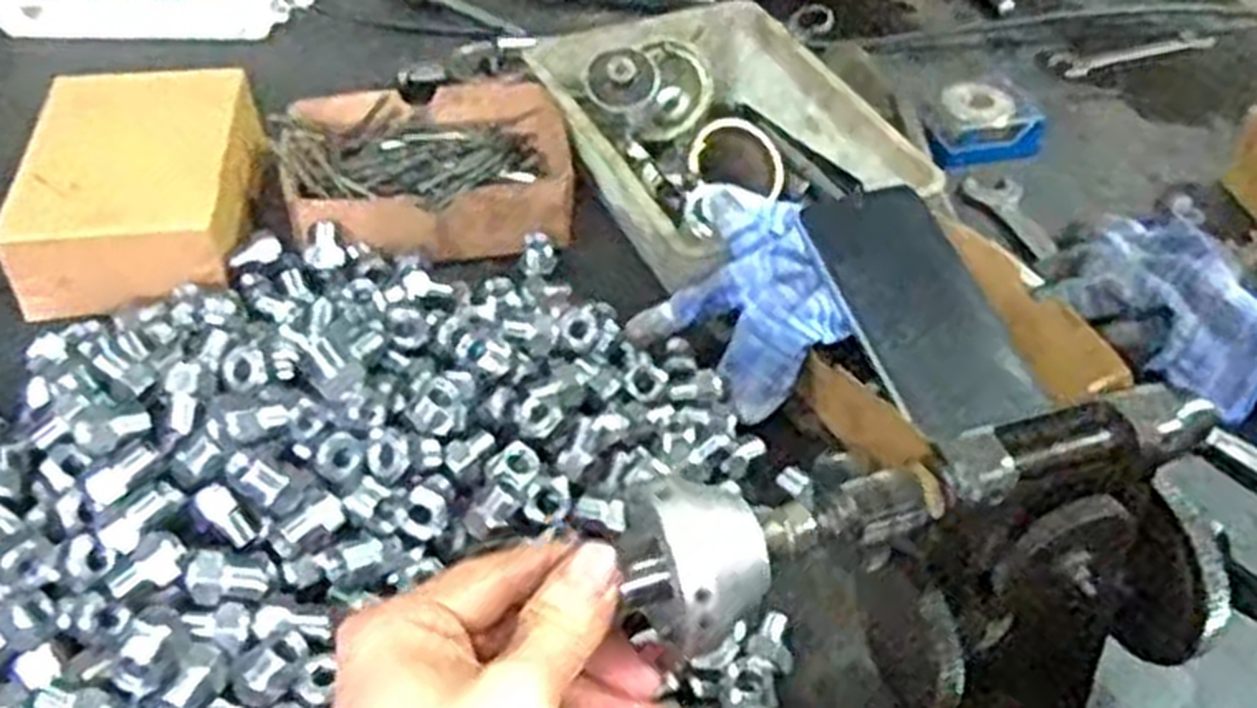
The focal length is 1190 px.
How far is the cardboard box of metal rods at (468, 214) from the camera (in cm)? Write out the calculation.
Edges: (281, 189), (574, 163)
Actual span ≈ 18.5 cm
Span in the image = sqrt((574 - 281)^2 + (189 - 163)^2) = 294 px
Distance = focal length * actual span / span in the image = 1190 * 18.5 / 294 = 74.9 cm
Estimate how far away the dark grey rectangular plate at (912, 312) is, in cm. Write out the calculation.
Edges: (844, 198), (987, 426)
Actual span ≈ 14.0 cm
Span in the image = sqrt((987 - 844)^2 + (426 - 198)^2) = 269 px
Distance = focal length * actual span / span in the image = 1190 * 14.0 / 269 = 61.9 cm
